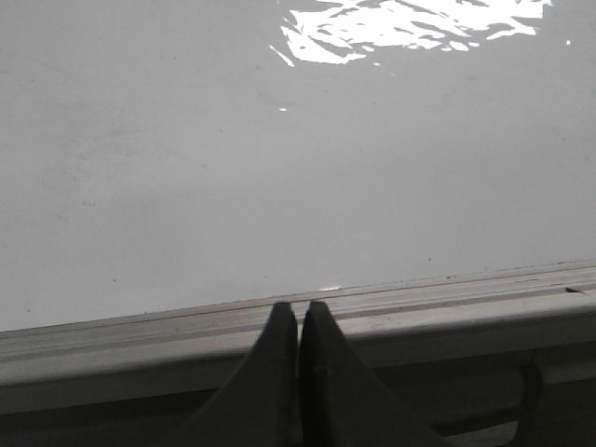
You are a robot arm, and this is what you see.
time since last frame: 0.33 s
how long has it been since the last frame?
it's been 0.33 seconds since the last frame.
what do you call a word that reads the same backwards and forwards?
a palindrome
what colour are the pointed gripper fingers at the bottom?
black or very dark
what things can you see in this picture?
there's a pale speckled panel with a bright reflection, a ridged light edge along it, and a dark two-fingered gripper.
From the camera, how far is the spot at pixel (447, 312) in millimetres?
172 mm
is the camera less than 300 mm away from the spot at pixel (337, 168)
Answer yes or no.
Yes
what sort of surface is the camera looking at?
it's a smooth, pale, slightly glossy flat surface with a few dark specks.
